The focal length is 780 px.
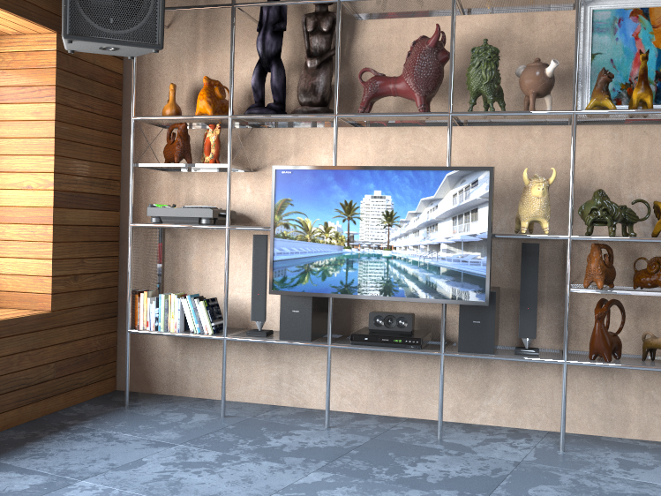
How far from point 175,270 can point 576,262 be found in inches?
87.4

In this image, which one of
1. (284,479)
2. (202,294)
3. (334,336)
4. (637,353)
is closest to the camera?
(284,479)

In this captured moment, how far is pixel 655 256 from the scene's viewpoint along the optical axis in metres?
3.84

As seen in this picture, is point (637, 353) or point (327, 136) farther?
point (327, 136)

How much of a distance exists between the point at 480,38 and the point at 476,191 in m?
0.95

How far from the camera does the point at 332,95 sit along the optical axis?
13.4 feet

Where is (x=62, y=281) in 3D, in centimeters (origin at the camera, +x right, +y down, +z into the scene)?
(-141, 17, 409)

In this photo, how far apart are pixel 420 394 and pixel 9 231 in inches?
91.3

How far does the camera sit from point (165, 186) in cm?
454

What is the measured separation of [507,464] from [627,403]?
2.91 ft

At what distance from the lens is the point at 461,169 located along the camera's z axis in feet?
11.8

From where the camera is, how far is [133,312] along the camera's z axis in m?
4.27

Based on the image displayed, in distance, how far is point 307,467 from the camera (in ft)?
10.7

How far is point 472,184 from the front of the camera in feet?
11.8

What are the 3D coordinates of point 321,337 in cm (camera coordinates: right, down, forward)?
(-5, 49, 430)

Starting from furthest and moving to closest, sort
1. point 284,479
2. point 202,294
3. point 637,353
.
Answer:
1. point 202,294
2. point 637,353
3. point 284,479

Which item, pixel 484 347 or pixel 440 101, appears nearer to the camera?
pixel 484 347

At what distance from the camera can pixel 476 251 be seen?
141 inches

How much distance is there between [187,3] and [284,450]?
8.48 ft

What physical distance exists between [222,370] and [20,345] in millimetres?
996

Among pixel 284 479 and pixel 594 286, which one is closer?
pixel 284 479

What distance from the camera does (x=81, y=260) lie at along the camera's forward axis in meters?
4.25

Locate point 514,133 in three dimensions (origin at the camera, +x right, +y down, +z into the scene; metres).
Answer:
(0.94, -0.58, 4.01)
